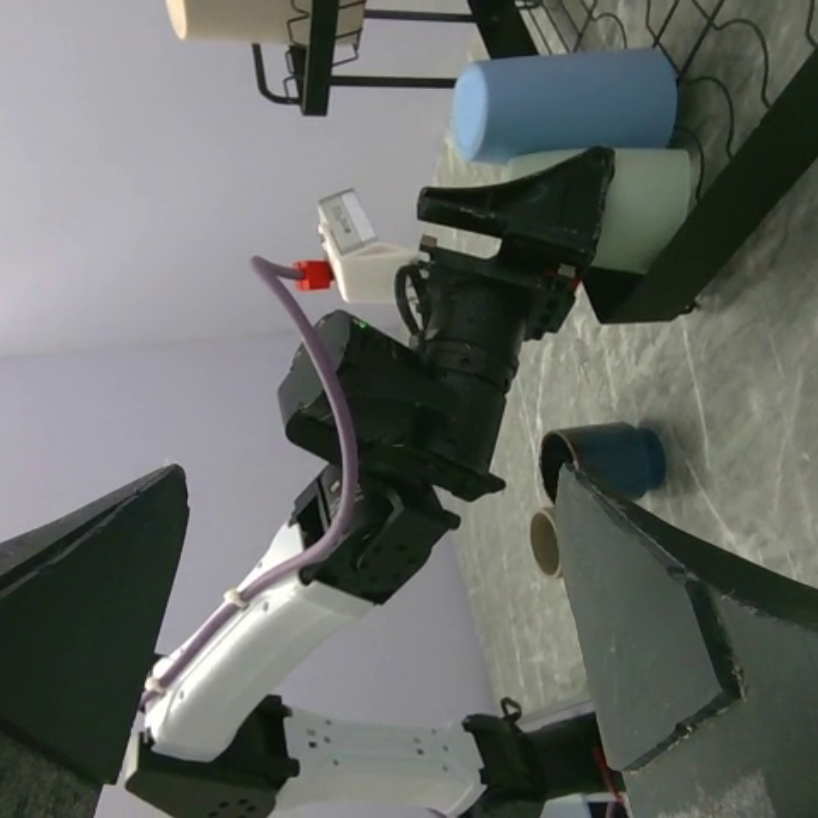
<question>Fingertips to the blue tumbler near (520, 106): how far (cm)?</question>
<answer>34</answer>
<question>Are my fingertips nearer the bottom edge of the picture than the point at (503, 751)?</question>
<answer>no</answer>
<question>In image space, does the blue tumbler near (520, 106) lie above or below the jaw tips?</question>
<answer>above</answer>
